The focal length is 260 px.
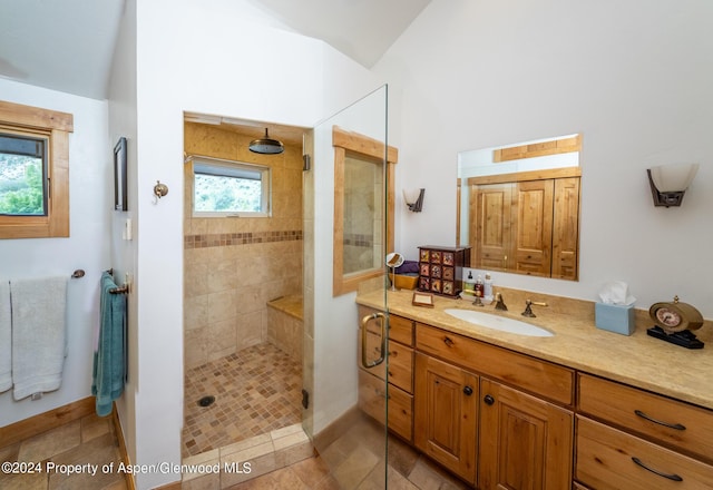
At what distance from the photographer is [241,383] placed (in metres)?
2.23

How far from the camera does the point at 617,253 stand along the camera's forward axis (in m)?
1.37

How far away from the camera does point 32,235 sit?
1.66 metres

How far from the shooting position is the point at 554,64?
152cm

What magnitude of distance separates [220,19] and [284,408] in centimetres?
241

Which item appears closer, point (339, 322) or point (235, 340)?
point (339, 322)

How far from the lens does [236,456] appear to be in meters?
1.47

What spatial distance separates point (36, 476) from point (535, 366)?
106 inches

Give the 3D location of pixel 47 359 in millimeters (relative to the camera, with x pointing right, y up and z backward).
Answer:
(-2023, -747, -1706)

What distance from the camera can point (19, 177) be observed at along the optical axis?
1665 millimetres

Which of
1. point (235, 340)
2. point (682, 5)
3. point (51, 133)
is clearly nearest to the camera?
point (682, 5)

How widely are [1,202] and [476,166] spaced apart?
10.0ft

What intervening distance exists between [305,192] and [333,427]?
1470 mm

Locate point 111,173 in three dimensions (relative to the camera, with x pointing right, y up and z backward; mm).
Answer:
(-1766, 519, -1883)

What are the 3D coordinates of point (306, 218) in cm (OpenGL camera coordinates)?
(-33, 17, -173)

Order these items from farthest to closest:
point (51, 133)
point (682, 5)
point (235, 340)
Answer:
point (235, 340) → point (51, 133) → point (682, 5)

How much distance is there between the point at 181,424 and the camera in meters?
1.32

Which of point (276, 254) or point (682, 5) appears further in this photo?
point (276, 254)

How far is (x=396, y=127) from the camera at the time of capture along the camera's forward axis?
7.38ft

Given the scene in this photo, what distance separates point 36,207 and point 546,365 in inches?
121

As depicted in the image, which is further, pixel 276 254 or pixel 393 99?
pixel 276 254

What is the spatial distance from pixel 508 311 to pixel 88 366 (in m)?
2.95

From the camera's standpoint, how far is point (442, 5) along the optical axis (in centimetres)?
195
